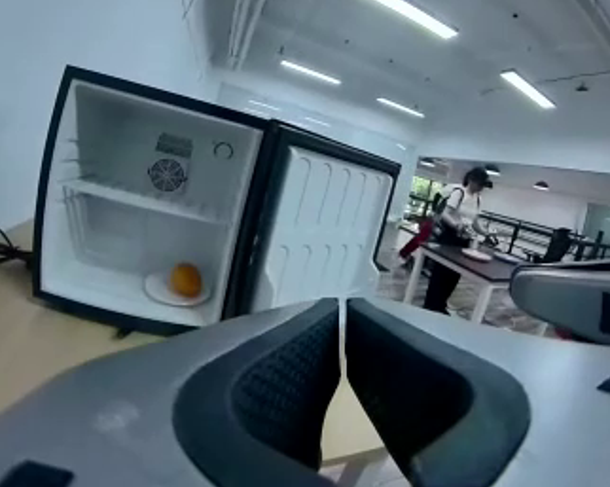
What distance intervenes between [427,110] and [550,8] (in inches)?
134.22

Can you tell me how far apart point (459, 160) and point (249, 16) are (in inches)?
182.17

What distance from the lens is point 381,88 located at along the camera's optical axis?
4.89m

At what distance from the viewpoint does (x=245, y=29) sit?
2983 mm

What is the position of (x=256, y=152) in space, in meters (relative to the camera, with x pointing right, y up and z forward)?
(-0.088, 0.158, 0.487)

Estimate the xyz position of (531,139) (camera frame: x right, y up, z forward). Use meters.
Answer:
(4.324, 1.747, 4.213)

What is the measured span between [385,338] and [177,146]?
68.2 cm

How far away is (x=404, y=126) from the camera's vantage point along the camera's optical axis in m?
5.25

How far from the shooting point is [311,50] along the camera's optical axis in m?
4.38

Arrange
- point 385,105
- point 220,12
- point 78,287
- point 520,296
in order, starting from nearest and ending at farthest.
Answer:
point 520,296, point 78,287, point 220,12, point 385,105

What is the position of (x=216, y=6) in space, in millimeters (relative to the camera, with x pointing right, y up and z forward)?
(-1074, 2547, 2412)

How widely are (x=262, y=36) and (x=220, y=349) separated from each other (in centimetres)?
537.3

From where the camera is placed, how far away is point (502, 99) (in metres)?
4.24

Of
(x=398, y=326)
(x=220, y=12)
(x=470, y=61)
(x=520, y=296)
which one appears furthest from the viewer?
(x=470, y=61)

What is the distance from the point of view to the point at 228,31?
3128 millimetres

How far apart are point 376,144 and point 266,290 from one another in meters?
5.35

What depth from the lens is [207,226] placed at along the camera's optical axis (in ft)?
2.37

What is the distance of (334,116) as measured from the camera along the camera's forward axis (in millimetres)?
5029

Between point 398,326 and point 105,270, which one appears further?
point 105,270

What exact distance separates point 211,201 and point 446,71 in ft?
16.54

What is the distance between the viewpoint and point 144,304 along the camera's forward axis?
1.889 ft

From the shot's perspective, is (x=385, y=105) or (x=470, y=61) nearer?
(x=470, y=61)

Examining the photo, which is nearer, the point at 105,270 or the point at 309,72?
the point at 105,270
